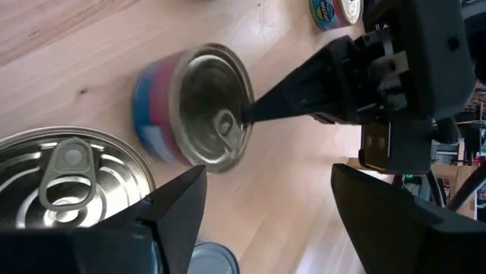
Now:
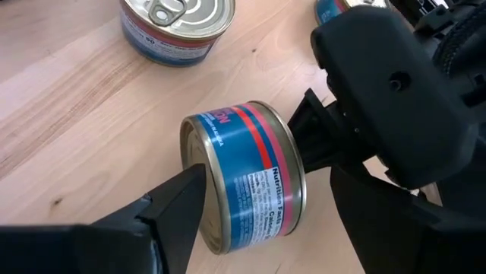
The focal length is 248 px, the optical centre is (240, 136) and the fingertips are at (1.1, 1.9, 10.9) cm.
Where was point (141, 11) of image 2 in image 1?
out of view
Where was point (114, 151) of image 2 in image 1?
[136, 58]
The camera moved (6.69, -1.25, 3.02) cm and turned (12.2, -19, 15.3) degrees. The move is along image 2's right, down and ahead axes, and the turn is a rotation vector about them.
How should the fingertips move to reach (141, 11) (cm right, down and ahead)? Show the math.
Same point in image 1: out of view, so can't triangulate
Depth ≈ 16.0 cm
Right of the camera = (x − centre x) × depth ÷ focal length = (141 − 240) × 16.0 ÷ 248 = -6.4 cm
Down from the camera = (y − centre y) × depth ÷ focal length = (11 − 136) × 16.0 ÷ 248 = -8.1 cm
Offset = (right, down, depth) − fingertips = (-6.4, -8.1, 16.0) − (1.1, 1.9, 10.9) = (-7.5, -10.0, 5.1) cm
If I closed now, would that point be between the fingertips? no
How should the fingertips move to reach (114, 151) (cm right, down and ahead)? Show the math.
Same point in image 1: (136, 58)
Lens distortion: small
Corrected for the turn = (136, 58) rotated by (-12.2, 19, -15.3) degrees = (217, 133)
Parallax in x = 217 − 114 = 103 px
Pixels from centre = 217 − 240 = -23 px
Depth = (focal length × move right − pixels from centre × move ahead) ÷ parallax = (248 × 6.69 − (-23) × 3.02) ÷ 103 = (1659.12 − (-69.46)) ÷ 103 = 1728.58 ÷ 103 = 16.8 cm
Right of the camera = (x − centre x) × depth ÷ focal length = (114 − 240) × 16.8 ÷ 248 = -8.5 cm
Down from the camera = (y − centre y) × depth ÷ focal length = (151 − 136) × 16.8 ÷ 248 = 1.0 cm
Offset = (right, down, depth) − fingertips = (-8.5, 1.0, 16.8) − (1.1, 1.9, 10.9) = (-9.6, -0.9, 5.9) cm
If I closed now, would that point be between the fingertips? no
